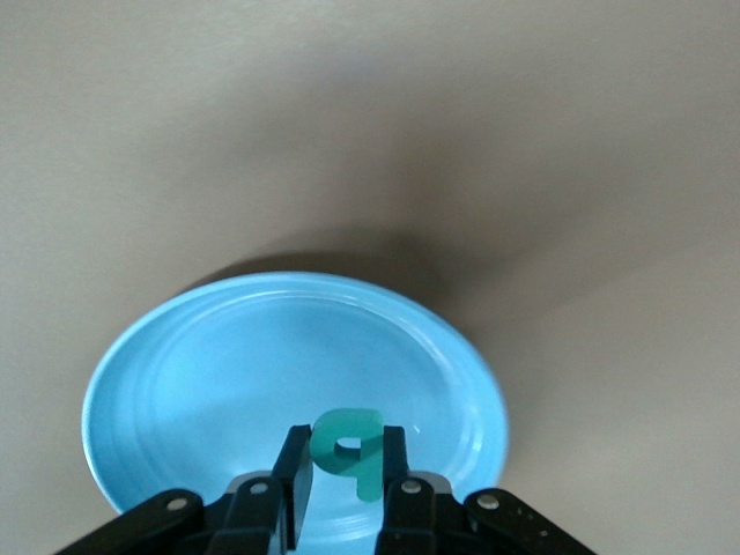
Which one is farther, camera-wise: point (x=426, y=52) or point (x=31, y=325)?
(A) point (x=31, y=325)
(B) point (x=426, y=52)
A
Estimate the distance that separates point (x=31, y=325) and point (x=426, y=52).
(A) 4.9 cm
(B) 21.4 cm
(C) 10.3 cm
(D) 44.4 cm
B
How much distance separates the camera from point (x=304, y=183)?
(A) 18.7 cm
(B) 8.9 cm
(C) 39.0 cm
A
